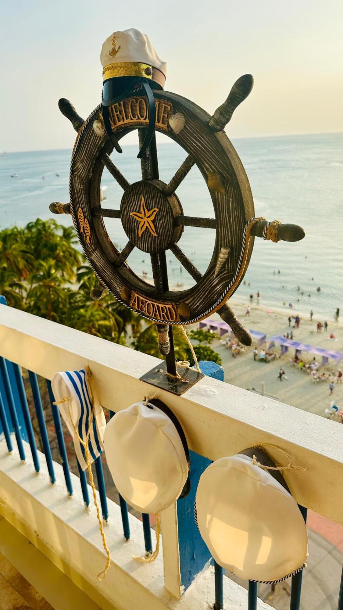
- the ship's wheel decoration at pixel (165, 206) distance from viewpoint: 1171 millimeters
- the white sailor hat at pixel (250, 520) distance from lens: 1059 millimeters
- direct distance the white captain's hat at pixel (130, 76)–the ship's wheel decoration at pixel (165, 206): 282 millimeters
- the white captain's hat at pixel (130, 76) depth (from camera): 1124 millimeters
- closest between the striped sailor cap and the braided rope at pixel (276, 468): the braided rope
